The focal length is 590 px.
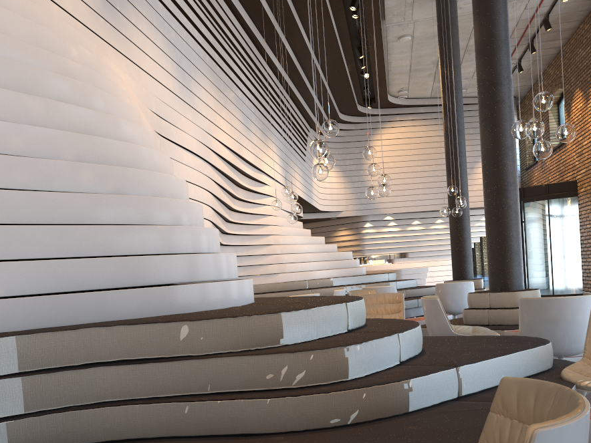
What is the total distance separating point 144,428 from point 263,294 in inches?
319

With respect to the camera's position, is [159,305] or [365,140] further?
[365,140]

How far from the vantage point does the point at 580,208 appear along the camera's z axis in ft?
47.0

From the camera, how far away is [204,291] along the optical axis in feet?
11.1

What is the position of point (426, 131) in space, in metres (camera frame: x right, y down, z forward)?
(4.13, -2.82, 19.28)

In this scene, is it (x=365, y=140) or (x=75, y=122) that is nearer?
(x=75, y=122)

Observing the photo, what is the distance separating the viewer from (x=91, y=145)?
346cm

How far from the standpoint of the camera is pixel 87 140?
344 centimetres

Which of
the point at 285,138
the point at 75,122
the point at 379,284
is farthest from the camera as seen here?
the point at 285,138

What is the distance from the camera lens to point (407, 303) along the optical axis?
11479 millimetres

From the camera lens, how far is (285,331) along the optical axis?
2.91 m

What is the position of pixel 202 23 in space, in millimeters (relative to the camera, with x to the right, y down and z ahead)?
(-1183, -2497, 7848)

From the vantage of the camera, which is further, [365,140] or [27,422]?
[365,140]

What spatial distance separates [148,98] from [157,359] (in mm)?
3442

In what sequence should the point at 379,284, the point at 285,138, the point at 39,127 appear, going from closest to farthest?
the point at 39,127
the point at 379,284
the point at 285,138

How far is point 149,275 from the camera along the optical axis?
131 inches

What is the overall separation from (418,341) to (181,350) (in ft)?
4.66

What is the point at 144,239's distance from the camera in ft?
11.2

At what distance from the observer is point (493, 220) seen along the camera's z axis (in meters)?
6.68

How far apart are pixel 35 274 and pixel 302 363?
1.42m

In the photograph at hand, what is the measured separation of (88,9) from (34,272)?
2581mm

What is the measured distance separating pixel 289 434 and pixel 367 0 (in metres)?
10.2

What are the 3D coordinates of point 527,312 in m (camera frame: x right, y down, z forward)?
(1.85, 0.73, 4.69)
